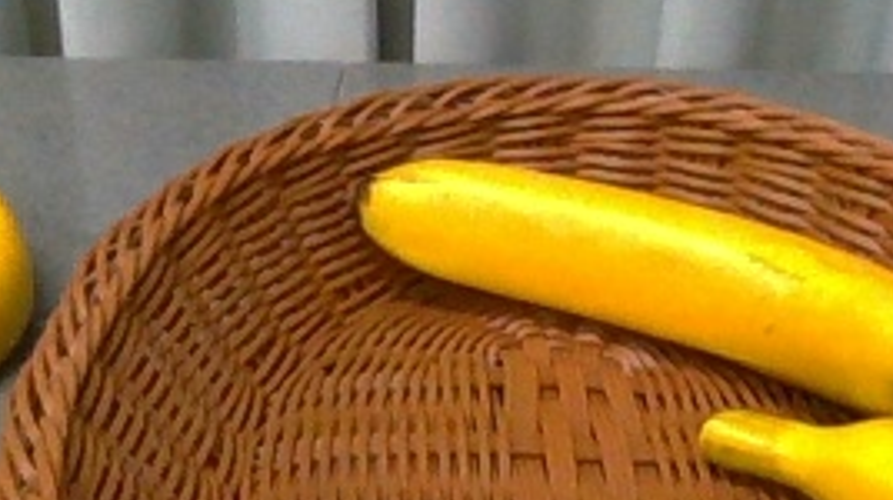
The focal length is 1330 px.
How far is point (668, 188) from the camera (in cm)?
42.2
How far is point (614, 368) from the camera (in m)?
0.385
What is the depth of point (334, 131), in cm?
40.4
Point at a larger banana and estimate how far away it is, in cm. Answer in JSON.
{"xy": [731, 288], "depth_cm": 36.2}
